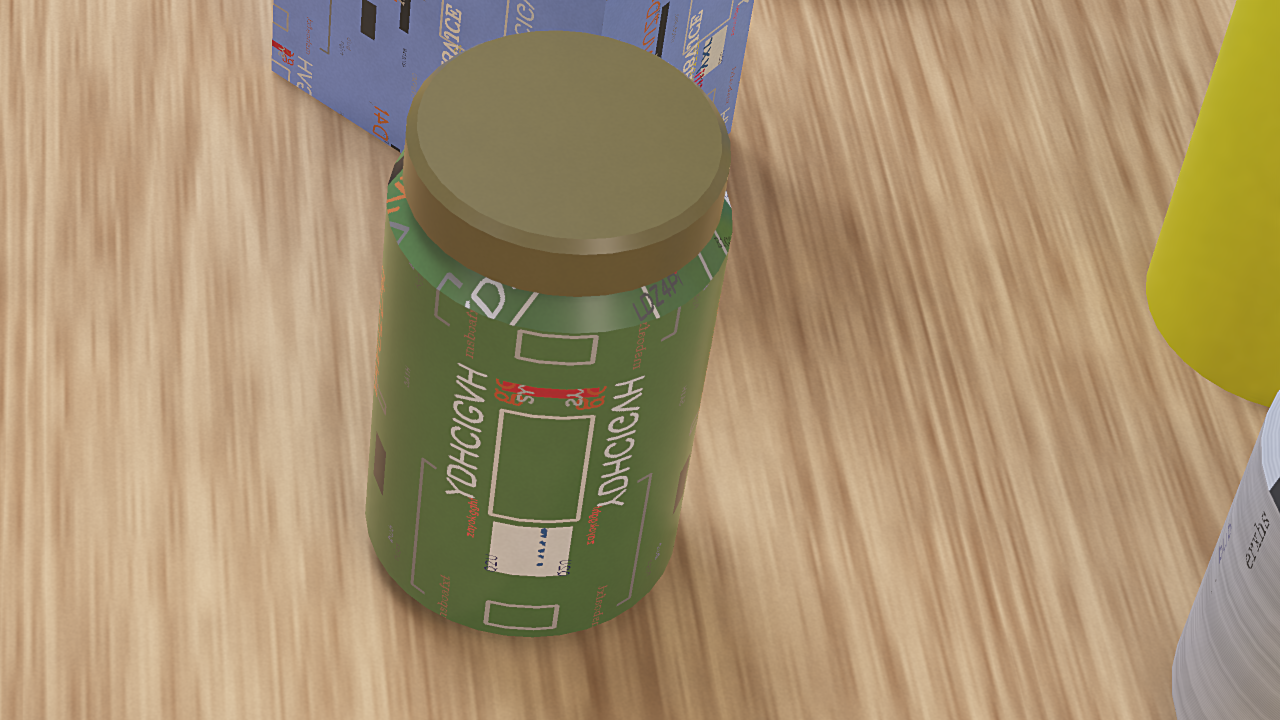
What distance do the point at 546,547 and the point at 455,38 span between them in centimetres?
14.4

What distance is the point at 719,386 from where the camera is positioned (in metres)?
0.694

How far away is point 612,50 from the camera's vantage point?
1.936ft

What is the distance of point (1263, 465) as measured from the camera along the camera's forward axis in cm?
58.6

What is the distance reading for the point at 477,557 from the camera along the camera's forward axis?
0.614 meters

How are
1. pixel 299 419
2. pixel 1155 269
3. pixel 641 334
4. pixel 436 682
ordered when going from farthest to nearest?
1. pixel 1155 269
2. pixel 299 419
3. pixel 436 682
4. pixel 641 334

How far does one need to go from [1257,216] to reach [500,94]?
0.631ft

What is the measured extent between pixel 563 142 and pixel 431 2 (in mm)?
136

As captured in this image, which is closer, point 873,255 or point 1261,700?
point 1261,700

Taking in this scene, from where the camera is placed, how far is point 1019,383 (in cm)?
70.5

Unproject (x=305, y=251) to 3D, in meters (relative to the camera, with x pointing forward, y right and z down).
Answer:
(0.709, -0.078, -0.025)

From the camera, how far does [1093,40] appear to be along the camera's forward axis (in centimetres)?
79.4

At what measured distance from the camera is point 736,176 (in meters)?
0.743

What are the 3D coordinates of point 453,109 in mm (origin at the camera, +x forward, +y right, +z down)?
(573, -35, -47)

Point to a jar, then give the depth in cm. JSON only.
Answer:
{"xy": [544, 329], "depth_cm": 56.4}

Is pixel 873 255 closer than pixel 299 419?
No

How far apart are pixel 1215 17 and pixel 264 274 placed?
0.271 m

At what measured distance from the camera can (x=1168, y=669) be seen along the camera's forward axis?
652 millimetres
